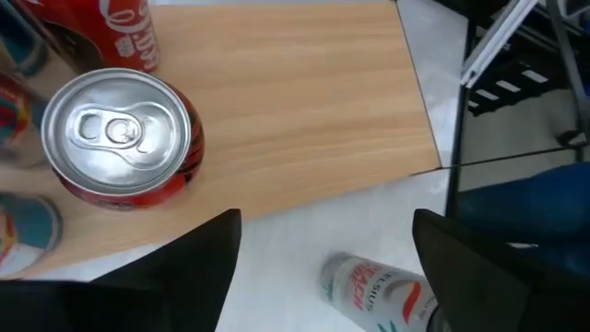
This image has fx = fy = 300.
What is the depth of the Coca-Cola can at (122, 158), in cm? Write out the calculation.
Real size ≈ 5.8 cm
Edge pixels: (122, 68), (122, 209)
Size in the image = 209 - 68 = 141 px
Depth = focal length · real size / size in the image = 300 · 5.8 / 141 = 12.3 cm
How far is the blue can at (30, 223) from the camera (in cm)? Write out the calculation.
Real size ≈ 4.3 cm
Edge pixels: (30, 195), (30, 265)
Size in the image = 265 - 195 = 70 px
Depth = focal length · real size / size in the image = 300 · 4.3 / 70 = 18.4 cm
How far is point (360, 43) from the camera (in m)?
0.31
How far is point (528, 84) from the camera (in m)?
0.52
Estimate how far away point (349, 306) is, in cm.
25.2
